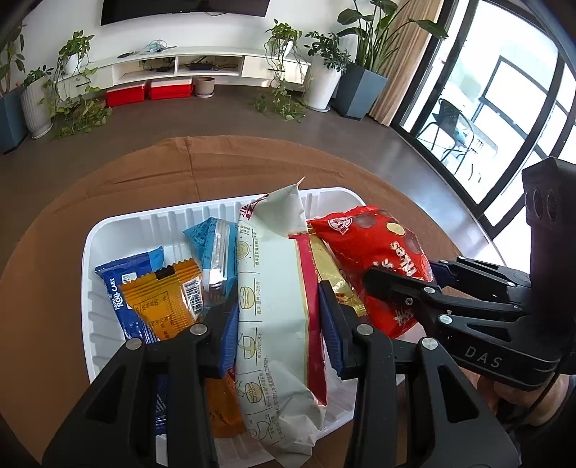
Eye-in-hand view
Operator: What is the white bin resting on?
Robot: The white bin is on a brown table with a rounded edge.
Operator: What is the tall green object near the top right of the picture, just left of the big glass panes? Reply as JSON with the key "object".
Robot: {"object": "potted plant"}
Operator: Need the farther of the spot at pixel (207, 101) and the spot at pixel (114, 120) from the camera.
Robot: The spot at pixel (207, 101).
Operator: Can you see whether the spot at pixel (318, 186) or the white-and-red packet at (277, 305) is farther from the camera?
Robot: The spot at pixel (318, 186).
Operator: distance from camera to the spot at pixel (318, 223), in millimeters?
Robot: 158 mm.
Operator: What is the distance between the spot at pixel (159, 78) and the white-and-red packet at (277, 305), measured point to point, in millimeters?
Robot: 1859 mm.
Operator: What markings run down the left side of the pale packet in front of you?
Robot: It has small round line drawings printed in a yellowish colour.
